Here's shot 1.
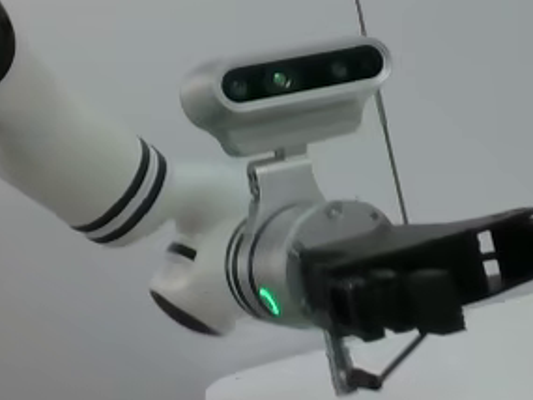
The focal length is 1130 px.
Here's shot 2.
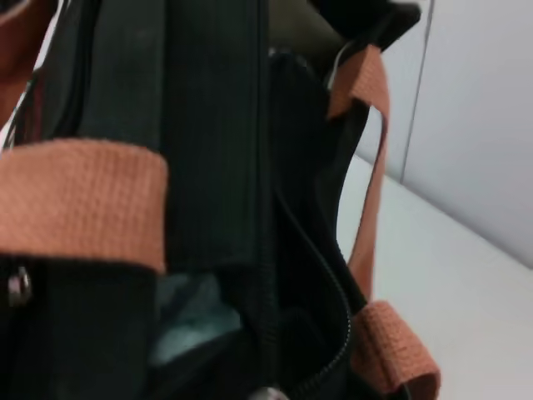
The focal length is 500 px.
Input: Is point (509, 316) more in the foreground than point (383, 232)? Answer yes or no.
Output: Yes.
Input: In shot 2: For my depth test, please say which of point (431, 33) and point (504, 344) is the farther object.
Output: Point (431, 33).
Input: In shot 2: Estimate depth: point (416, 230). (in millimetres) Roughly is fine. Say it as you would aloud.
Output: Five hundred thirty-three millimetres.
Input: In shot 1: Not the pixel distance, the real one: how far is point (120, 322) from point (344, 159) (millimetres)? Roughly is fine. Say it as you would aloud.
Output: Two hundred fourteen millimetres.
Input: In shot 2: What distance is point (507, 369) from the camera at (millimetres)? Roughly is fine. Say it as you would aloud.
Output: Three hundred sixty-five millimetres.
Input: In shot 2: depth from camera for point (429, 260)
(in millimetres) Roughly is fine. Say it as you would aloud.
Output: Four hundred eighty-seven millimetres.
